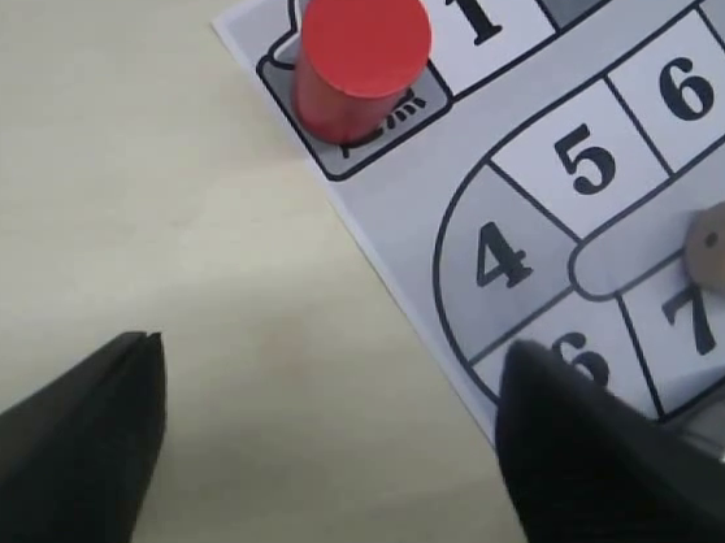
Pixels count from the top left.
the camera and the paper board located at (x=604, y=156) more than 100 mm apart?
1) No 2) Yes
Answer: 2
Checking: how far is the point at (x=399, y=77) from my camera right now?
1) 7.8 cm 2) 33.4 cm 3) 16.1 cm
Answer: 3
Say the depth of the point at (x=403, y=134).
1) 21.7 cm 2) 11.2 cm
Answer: 1
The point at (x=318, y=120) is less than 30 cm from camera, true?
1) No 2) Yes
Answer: 2
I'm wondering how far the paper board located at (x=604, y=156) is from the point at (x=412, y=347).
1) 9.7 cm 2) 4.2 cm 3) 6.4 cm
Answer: 1
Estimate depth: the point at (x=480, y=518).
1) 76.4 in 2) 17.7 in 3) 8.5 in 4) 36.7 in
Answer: 3
